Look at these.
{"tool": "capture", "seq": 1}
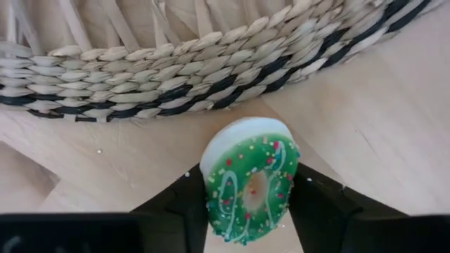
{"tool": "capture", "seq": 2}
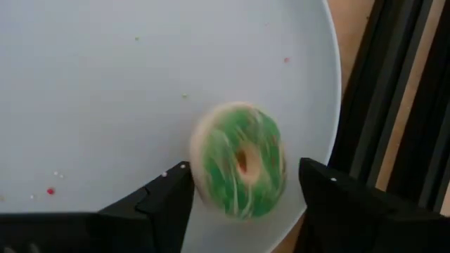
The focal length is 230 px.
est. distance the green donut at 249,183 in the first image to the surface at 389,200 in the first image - 84 mm
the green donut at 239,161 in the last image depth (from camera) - 91 mm
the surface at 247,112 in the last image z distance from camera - 91 mm
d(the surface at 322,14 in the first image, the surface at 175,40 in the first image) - 52 mm
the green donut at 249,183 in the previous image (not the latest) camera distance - 83 mm
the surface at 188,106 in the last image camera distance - 95 mm
